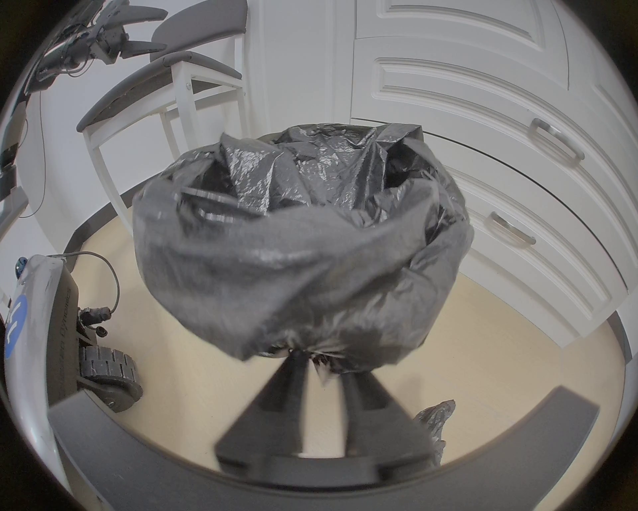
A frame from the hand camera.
So how far away from us is the point at x=457, y=147 in this picture? Report lengths in meters.

0.22

I'd like to know the distance between the point at x=449, y=339 and the point at x=398, y=117. Report lengths in meters.

0.43

How far away from the viewer does the point at x=449, y=339 sit? Report lengths in meters.

0.25

In this photo, does the point at x=398, y=117 lie less than 0.52 metres from the point the shot was taken from?

yes

What depth would a depth sensor at the camera report for the point at x=199, y=391? Report lengths in meters.

0.19

Along the viewing direction, how far away is the point at x=299, y=115? Report lengths in meters.

0.41

Need depth of the point at x=244, y=118 from the camera. Report lengths in meters.

0.49

